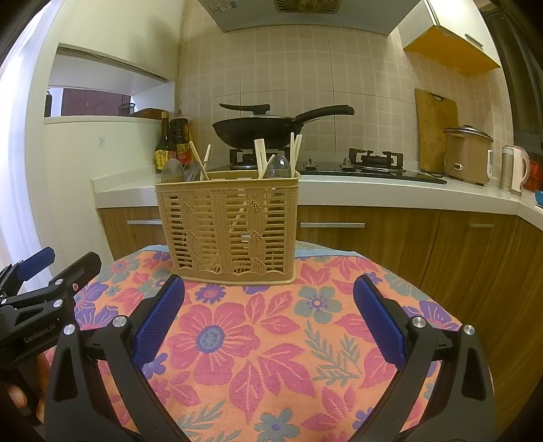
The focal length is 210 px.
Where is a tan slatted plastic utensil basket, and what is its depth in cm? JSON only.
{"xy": [230, 227], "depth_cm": 25.0}
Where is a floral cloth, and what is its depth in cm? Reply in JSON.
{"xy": [280, 362], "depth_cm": 16.3}
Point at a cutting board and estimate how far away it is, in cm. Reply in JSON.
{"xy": [430, 145], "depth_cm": 79.0}
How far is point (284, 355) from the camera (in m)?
0.17
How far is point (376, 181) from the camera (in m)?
0.41
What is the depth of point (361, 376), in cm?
13.8
